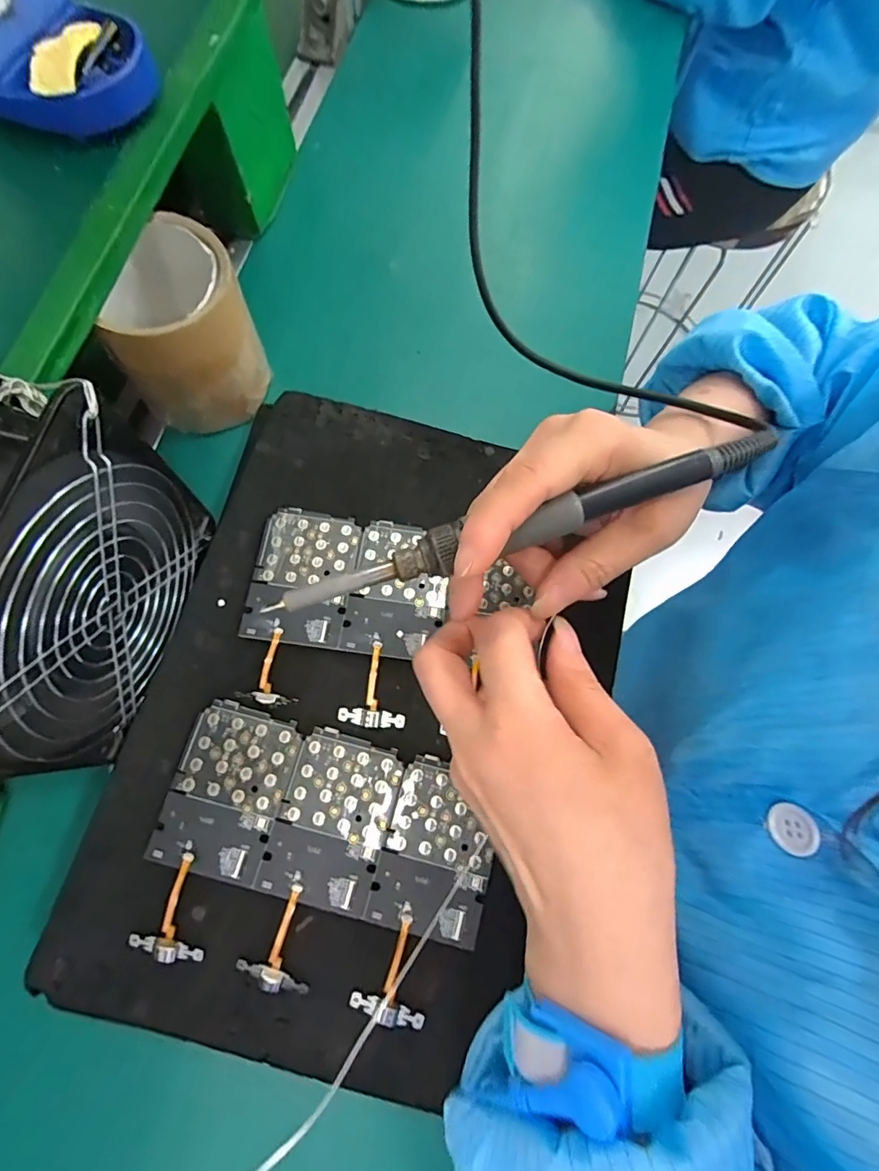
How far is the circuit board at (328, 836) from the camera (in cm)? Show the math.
Endpoints: (355, 738), (306, 905)
Real span ≈ 8.8 cm
Apparent span = √((355 − 306)² + (905 − 738)²) = 174 px
Focal length ≈ 500 px
Distance from the camera = focal length × real span ÷ apparent span = 500 × 8.8 ÷ 174 = 25.3 cm
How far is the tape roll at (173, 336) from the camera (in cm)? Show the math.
Endpoints: (153, 215), (232, 428)
Real span ≈ 14.0 cm
Apparent span = √((232 − 153)² + (428 − 215)²) = 227 px
Distance from the camera = focal length × real span ÷ apparent span = 500 × 14.0 ÷ 227 = 30.8 cm
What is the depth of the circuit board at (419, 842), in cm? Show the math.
Endpoints: (437, 759), (390, 930)
Real span ≈ 9.0 cm
Apparent span = √((437 − 390)² + (930 − 759)²) = 177 px
Distance from the camera = focal length × real span ÷ apparent span = 500 × 9.0 ÷ 177 = 25.4 cm
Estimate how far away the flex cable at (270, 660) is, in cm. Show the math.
Endpoints: (276, 627), (263, 693)
Real span ≈ 3.6 cm
Apparent span = √((276 − 263)² + (693 − 627)²) = 67 px
Distance from the camera = focal length × real span ÷ apparent span = 500 × 3.6 ÷ 67 = 26.9 cm
